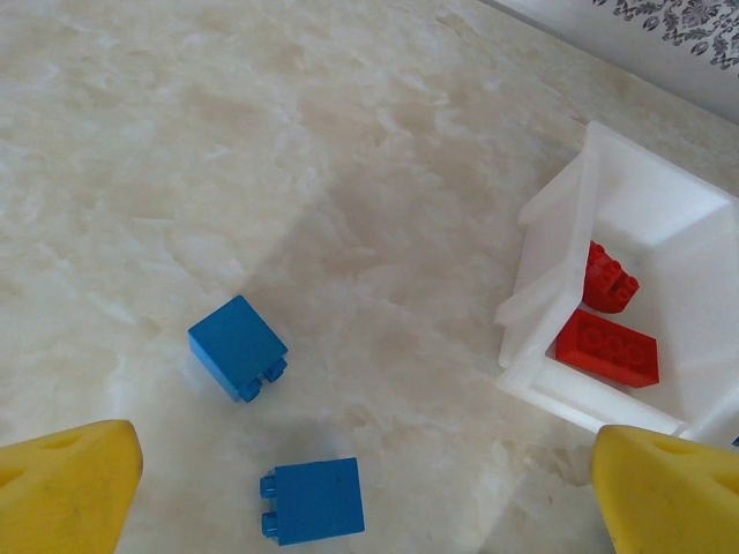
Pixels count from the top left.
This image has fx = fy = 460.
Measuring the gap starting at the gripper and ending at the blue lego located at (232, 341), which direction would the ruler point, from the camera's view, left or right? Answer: left
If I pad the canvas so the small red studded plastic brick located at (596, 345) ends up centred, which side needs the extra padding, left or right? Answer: right
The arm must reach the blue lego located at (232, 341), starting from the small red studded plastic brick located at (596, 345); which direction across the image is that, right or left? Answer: left
